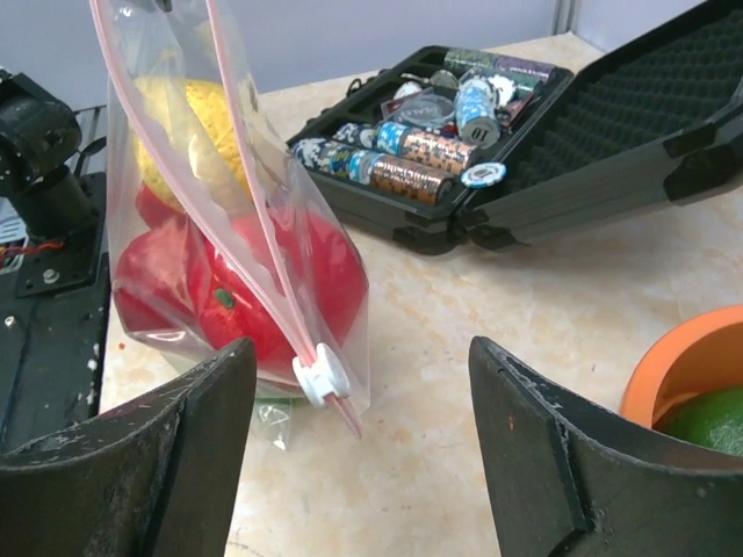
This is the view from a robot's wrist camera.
remaining stroke from the fingertips to the bag at pixel [223, 293] (cm): 5.3
TCP lateral offset to the bag at pixel [223, 293] (cm; use signs: + is right): -6.0
